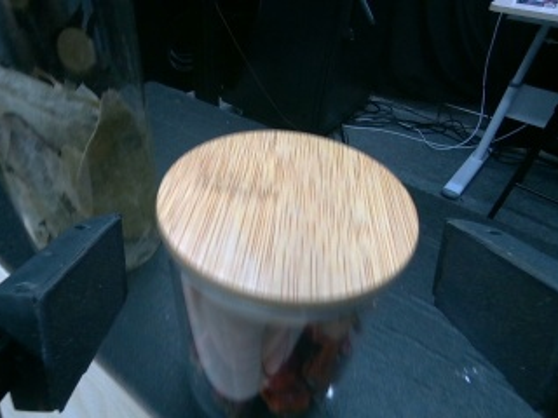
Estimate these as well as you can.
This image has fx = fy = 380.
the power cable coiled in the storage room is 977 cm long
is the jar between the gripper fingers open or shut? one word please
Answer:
shut
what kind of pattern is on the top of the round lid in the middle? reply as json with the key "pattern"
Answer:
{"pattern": "streaky wood grain"}
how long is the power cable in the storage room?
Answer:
977 cm
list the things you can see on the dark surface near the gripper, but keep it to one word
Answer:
jars
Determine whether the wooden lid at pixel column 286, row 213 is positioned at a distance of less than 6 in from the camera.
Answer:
Yes.
